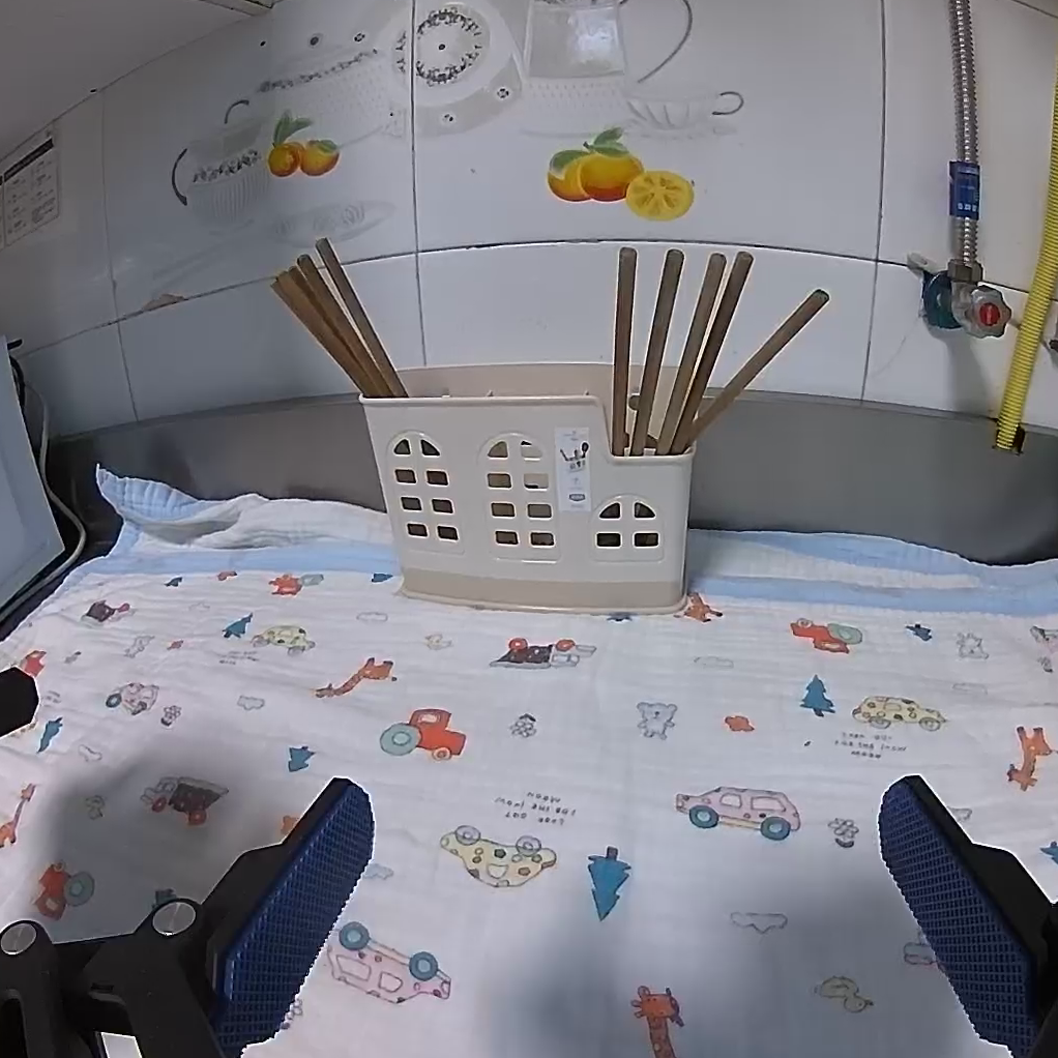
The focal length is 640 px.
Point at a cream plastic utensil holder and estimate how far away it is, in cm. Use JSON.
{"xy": [505, 488], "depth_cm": 35.7}
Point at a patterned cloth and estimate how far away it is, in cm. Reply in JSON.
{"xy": [625, 982], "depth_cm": 20.7}
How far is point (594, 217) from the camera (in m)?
0.380
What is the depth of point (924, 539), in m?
0.469
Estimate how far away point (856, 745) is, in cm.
30.6
